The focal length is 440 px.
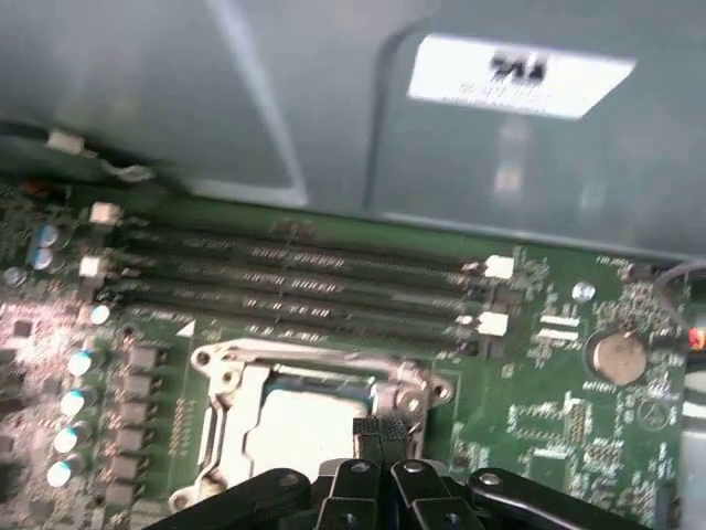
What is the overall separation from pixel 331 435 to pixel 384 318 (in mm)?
49

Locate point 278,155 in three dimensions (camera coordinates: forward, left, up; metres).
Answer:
(0.124, 0.021, 0.033)

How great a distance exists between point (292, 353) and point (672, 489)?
159mm

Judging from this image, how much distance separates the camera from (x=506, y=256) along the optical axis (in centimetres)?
17.7

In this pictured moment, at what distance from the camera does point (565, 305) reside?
6.92 inches

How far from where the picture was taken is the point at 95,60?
3.34 inches

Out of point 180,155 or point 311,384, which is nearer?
point 180,155

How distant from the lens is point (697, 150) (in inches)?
3.26

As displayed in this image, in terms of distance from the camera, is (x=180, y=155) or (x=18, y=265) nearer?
(x=180, y=155)

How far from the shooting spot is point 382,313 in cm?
17.3

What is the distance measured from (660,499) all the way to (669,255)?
9.6 centimetres

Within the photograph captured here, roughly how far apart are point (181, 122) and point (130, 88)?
0.056 feet

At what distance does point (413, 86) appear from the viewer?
75 millimetres

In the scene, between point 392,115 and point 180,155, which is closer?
point 392,115

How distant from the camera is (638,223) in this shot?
13.6 cm

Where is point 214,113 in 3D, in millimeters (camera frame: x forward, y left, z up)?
(103, 33, 37)

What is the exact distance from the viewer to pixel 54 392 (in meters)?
0.173

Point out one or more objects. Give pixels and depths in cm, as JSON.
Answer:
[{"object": "cpu", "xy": [303, 424], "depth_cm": 16.4}]
